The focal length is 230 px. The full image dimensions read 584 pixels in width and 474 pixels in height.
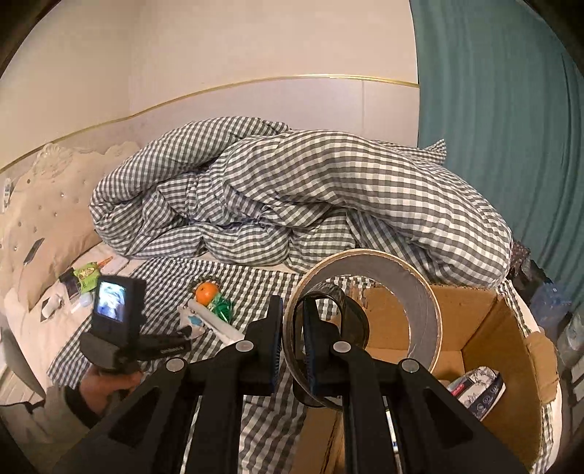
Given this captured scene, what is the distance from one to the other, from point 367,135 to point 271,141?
928 millimetres

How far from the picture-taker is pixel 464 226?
26.7 cm

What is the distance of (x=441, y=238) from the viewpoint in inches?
10.84

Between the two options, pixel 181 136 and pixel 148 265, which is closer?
pixel 181 136

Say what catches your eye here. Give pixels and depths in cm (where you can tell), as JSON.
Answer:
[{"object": "large tape roll", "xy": [420, 292]}, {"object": "open cardboard box", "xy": [511, 328]}, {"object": "padded headboard", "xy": [47, 219]}, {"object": "teal curtain", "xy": [511, 109]}, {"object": "crumpled checked duvet", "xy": [292, 197], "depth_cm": 47.3}, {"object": "patterned packet", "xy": [478, 390]}]

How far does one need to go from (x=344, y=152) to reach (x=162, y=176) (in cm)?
48.3

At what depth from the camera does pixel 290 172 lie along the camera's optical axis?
43.3 centimetres

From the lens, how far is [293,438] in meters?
0.23

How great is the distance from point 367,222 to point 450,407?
0.39 m

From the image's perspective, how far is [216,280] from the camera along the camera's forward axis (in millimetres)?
540

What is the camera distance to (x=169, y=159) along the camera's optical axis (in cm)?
50.4

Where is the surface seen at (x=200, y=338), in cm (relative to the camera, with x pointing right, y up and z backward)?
(-18.1, -18.5, -39.1)

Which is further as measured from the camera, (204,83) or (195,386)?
(204,83)

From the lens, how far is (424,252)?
32.0 cm

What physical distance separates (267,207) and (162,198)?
33.3cm

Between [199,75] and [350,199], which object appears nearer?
[350,199]

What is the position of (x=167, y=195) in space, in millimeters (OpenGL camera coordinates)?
(-362, 142, -573)

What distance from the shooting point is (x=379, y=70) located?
2.935ft
